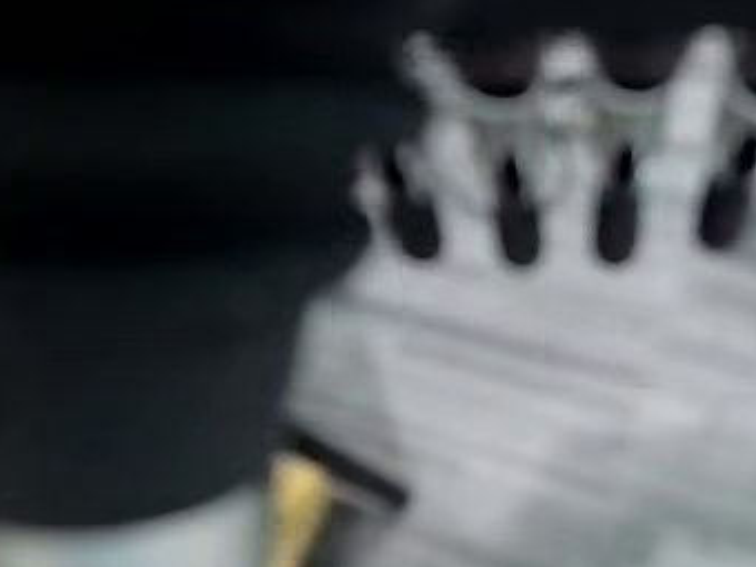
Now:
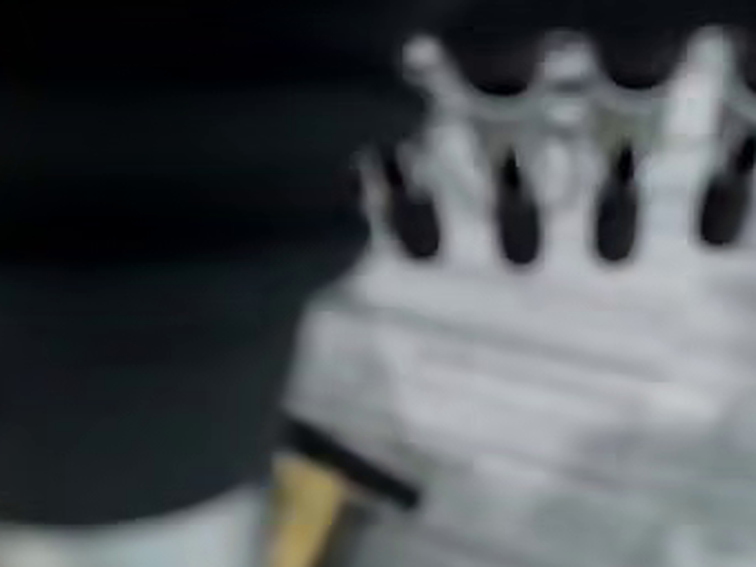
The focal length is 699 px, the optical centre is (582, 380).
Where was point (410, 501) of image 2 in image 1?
[399, 502]
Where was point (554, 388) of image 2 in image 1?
[542, 394]
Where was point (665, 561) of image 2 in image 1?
[646, 566]
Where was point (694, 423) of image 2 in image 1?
[677, 432]
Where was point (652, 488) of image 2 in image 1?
[635, 494]
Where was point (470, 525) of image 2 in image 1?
[457, 528]
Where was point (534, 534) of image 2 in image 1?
[520, 538]
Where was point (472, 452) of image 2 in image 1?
[460, 456]
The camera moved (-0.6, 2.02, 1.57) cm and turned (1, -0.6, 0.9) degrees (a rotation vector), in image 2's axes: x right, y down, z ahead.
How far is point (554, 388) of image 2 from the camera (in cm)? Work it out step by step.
In image 1: (542, 394)
Lens distortion: small
With the camera's turn undone = (542, 394) rotated by (-1, 0.6, -0.9) degrees = (550, 407)
Shift in y = 407 - 388 = 19 px
Pixels from centre = 407 - 380 = 27 px
Depth = (focal length * move down - pixels from centre * move ahead) / shift = (699 * 2.02 - 27 * 1.57) / 19 = (1411.98 - 42.39) / 19 = 1369.59 / 19 = 72.1 cm
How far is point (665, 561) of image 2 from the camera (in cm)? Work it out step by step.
In image 1: (646, 566)
Lens distortion: small
With the camera's turn undone = (646, 566) rotated by (-1, 0.6, -0.9) degrees = (657, 578)
Shift in y = 578 - 561 = 17 px
Pixels from centre = 578 - 380 = 198 px
Depth = (focal length * move down - pixels from centre * move ahead) / shift = (699 * 2.02 - 198 * 1.57) / 17 = (1411.98 - 310.86) / 17 = 1101.12 / 17 = 64.8 cm
